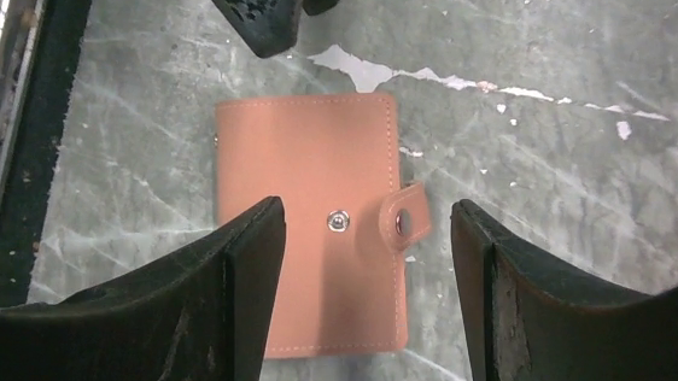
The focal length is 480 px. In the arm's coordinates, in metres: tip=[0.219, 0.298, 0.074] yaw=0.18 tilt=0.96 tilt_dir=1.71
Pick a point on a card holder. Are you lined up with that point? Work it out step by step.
Card holder: pixel (321, 152)
Where the gripper would land if lowered vertically: (371, 199)
Gap right in the image ≈ -0.021 m
Gap up in the image ≈ 0.019 m
Image right, in the arm's axes = (cos(yaw), sin(yaw)) = (cos(0.18), sin(0.18)) = (0.984, 0.179)
Image up, in the arm's axes = (-sin(yaw), cos(yaw)) = (-0.179, 0.984)
Move = gap right · image right + gap up · image up = -0.021 · (0.984, 0.179) + 0.019 · (-0.179, 0.984) = (-0.024, 0.015) m
Goal = tip + move = (0.219, 0.298) + (-0.024, 0.015) = (0.195, 0.313) m
Length of the move = √((-0.024)² + 0.015²) = 0.028 m
Lined up (within 0.02 m)? 0.028 ≥ 0.02, so no
